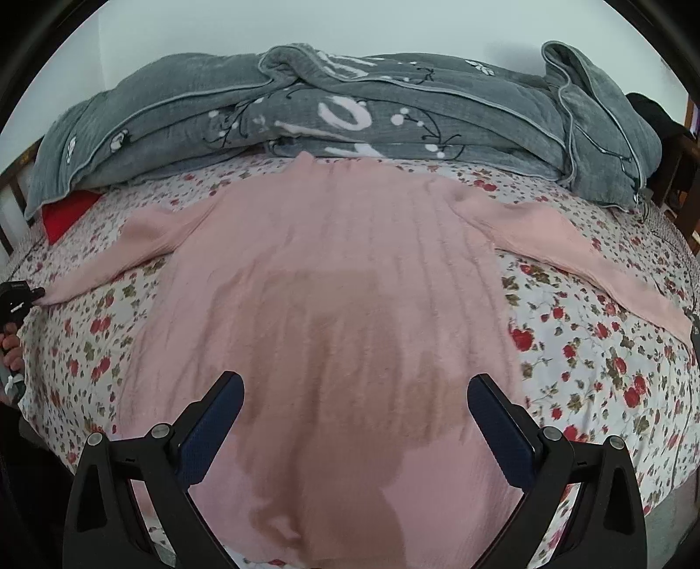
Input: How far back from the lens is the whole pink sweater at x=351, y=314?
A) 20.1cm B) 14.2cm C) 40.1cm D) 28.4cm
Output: A) 20.1cm
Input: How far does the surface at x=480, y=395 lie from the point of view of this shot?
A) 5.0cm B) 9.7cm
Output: B) 9.7cm
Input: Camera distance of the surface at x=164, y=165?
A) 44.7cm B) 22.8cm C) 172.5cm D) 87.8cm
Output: A) 44.7cm
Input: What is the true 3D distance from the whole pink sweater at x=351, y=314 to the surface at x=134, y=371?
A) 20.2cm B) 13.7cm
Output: A) 20.2cm
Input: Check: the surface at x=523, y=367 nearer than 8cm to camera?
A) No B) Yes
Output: A) No
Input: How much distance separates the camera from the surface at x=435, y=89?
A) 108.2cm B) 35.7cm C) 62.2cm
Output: B) 35.7cm
